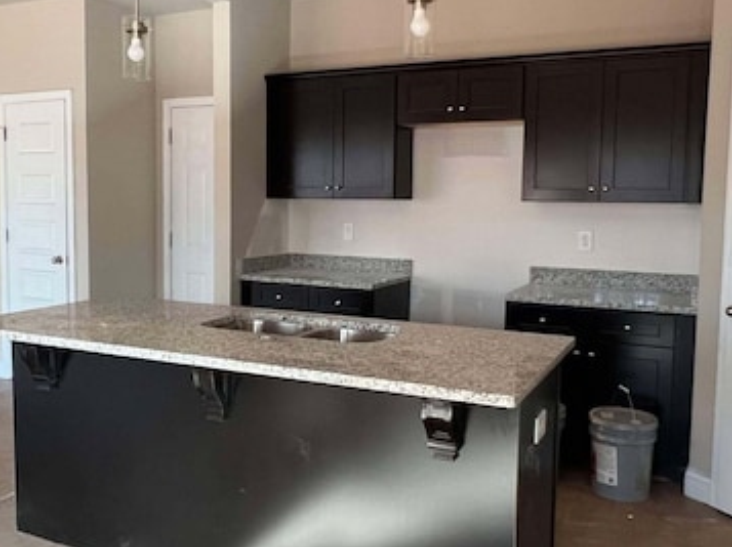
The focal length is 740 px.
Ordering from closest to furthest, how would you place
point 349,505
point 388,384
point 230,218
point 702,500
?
point 388,384 → point 349,505 → point 702,500 → point 230,218

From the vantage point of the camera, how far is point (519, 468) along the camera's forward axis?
2208mm

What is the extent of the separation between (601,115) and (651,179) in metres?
0.43

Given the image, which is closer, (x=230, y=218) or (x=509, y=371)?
(x=509, y=371)

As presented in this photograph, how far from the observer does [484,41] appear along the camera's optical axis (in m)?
4.63

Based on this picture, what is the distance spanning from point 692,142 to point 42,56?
4164 mm

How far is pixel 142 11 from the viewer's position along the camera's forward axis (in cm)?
516

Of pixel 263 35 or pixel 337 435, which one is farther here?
pixel 263 35

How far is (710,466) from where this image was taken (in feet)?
11.7

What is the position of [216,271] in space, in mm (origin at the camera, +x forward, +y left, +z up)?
(4794, 984, 14)

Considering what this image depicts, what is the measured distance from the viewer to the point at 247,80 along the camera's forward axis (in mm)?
4744

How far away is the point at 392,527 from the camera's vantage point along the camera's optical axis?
237 cm

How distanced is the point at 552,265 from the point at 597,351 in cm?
84

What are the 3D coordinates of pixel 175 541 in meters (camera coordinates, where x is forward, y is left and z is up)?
(2.76, 0.72, -1.00)

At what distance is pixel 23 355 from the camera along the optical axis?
2.93m

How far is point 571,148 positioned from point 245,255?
2140mm

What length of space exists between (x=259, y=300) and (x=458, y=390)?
2974mm

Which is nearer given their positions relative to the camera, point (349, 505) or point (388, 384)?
point (388, 384)

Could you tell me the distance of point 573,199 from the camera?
4.20 metres

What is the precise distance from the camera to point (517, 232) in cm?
465

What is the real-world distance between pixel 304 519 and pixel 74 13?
3898 mm

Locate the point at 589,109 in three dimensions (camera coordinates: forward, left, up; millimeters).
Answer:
(4096, -1214, 897)

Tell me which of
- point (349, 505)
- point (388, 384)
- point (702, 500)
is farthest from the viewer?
point (702, 500)
